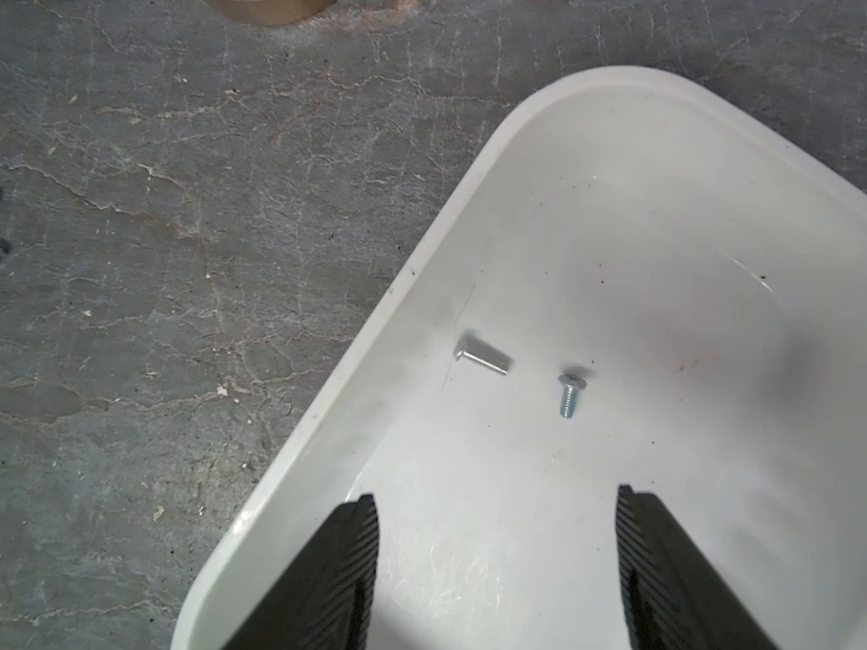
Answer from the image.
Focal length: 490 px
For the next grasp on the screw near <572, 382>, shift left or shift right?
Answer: right
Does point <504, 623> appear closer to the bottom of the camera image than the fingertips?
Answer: yes
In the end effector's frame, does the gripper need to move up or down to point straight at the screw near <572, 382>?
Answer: down
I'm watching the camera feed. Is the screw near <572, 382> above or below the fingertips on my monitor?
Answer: above
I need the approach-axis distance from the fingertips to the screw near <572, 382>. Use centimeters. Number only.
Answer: 9.8
